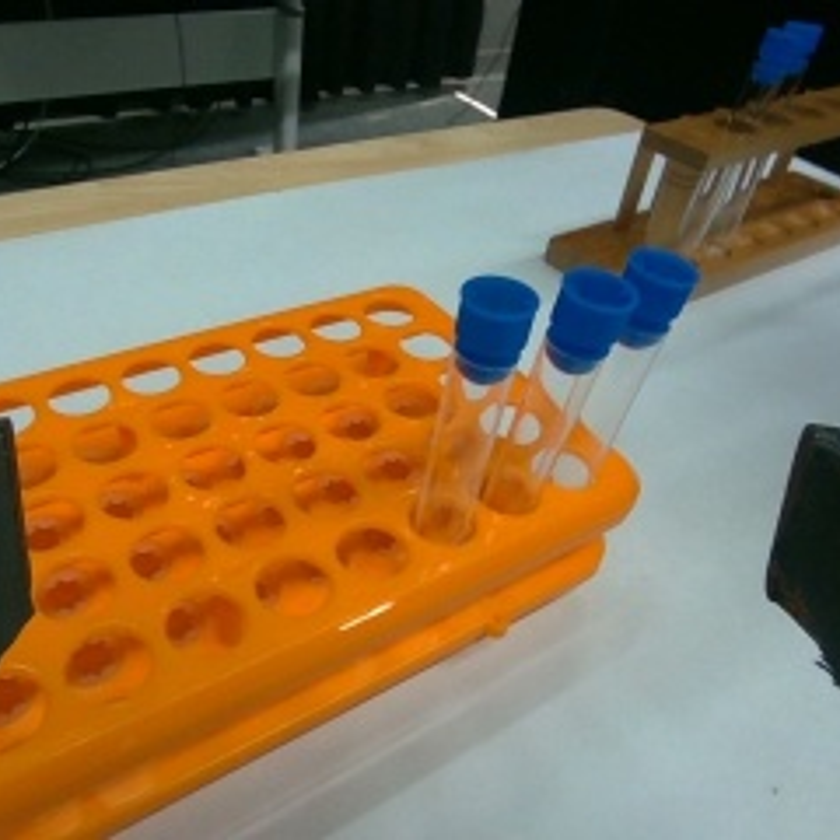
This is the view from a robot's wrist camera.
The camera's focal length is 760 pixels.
Prompt: Which side edge, right or left, would the blue-capped test tube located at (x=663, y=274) leave the frame through if it took the longest horizontal path out?
Response: Left

Prompt: Compared with the left side of the image, does the right side show more or less of the orange rack located at (x=246, y=596)?
Response: Less

